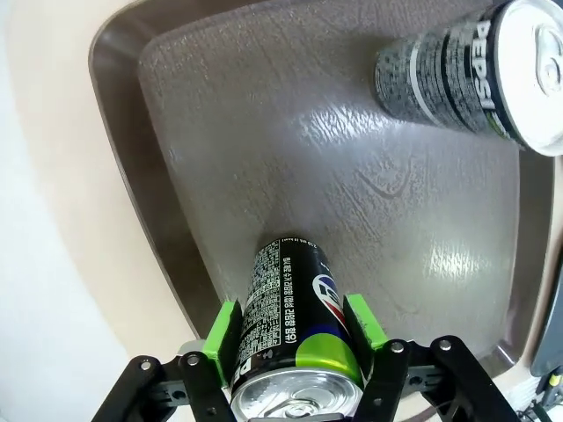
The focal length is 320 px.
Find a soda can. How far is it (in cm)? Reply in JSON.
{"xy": [297, 369], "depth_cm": 9.6}
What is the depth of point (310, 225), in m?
0.205
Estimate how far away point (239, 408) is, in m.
0.099
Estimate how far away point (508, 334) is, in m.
0.256
